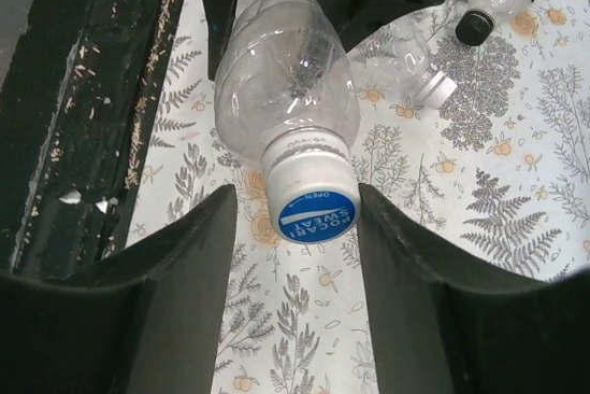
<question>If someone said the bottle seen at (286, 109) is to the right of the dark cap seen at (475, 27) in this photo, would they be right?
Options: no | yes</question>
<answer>no</answer>
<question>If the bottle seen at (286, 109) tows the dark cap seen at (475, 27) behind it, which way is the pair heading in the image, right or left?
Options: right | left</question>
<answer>left</answer>
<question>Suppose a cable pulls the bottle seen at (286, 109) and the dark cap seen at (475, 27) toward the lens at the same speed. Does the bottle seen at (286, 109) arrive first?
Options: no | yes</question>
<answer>yes</answer>
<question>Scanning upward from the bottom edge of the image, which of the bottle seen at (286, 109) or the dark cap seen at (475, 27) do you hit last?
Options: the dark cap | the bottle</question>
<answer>the dark cap</answer>
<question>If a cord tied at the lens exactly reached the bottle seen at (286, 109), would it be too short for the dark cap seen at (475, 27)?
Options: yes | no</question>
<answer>yes</answer>
